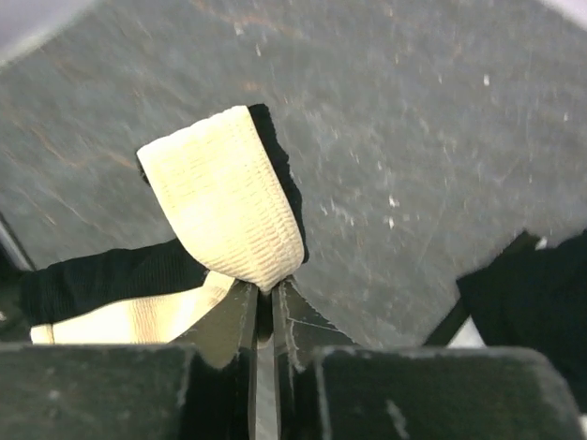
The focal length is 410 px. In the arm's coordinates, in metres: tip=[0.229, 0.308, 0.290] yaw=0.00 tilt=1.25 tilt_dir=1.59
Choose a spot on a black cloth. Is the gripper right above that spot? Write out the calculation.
Black cloth: at (569, 300)
Where the gripper would land: (266, 271)
Offset right in the image ~ 0.248 m
Offset up in the image ~ 0.026 m, ignoring height (the point only appears below the landing spot because of the viewpoint)
Image right, in the arm's axes = (cos(yaw), sin(yaw)) = (cos(0.00), sin(0.00)) = (1.000, 0.000)
Image up, in the arm's axes = (-sin(yaw), cos(yaw)) = (0.000, 1.000)
Move = offset right * image right + offset up * image up = 0.248 * (1.000, 0.000) + 0.026 * (0.000, 1.000) = (0.248, 0.026) m
Goal = tip + move = (0.229, 0.308) + (0.248, 0.026) = (0.477, 0.334) m
Length of the move = sqrt(0.248**2 + 0.026**2) = 0.249 m
Lined up (within 0.02 m)? 0.249 >= 0.02, so no
